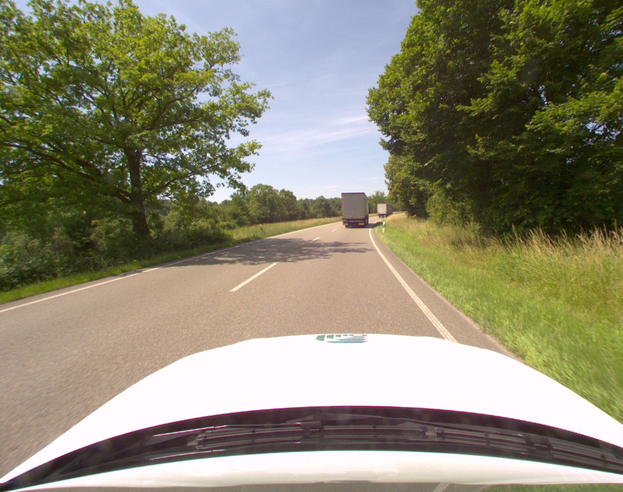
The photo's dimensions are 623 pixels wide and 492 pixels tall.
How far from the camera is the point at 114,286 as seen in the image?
25.2ft

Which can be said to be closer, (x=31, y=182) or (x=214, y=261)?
(x=214, y=261)

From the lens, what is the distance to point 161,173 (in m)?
17.3

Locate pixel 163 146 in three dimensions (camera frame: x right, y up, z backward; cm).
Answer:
(-638, 434, -1397)

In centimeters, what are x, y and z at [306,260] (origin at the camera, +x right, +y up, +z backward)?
(-13, -46, -1091)

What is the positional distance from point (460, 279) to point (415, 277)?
1.46m

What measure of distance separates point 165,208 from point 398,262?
12247 millimetres

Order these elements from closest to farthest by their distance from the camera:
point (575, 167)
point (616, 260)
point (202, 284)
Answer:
1. point (616, 260)
2. point (202, 284)
3. point (575, 167)

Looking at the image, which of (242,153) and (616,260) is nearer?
(616,260)

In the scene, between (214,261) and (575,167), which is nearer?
(575,167)

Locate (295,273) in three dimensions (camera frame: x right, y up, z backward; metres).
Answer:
(-0.39, -0.68, -8.52)

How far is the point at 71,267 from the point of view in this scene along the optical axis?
11315 millimetres

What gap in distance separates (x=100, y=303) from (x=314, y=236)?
57.1ft

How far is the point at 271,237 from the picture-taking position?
76.2 ft

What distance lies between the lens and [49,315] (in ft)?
18.2

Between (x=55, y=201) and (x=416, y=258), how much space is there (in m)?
12.9

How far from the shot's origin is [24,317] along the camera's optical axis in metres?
5.50

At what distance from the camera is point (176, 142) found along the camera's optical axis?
18.7 metres

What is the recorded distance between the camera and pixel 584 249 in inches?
216

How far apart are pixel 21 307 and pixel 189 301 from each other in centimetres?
294

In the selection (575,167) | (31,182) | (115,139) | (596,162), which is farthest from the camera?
(31,182)

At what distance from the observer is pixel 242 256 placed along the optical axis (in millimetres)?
12556

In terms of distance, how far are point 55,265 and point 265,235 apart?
14.2 metres
